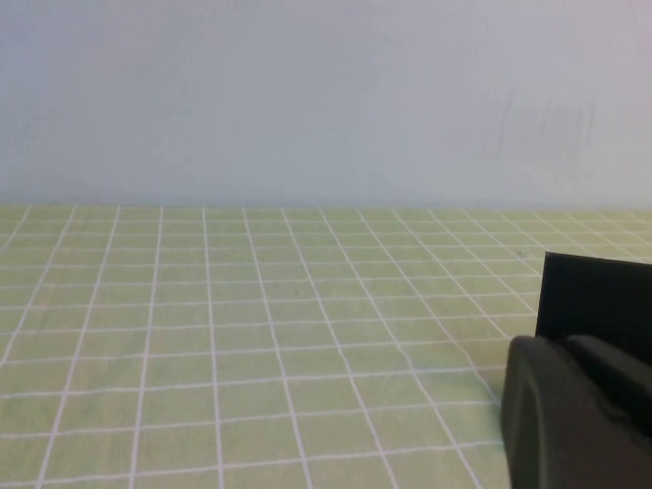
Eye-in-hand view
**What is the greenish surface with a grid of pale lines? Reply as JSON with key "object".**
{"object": "tiled surface"}

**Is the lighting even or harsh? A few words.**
Fairly even and soft

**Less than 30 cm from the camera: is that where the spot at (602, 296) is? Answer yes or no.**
no

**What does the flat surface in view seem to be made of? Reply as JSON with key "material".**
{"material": "ceramic tile"}

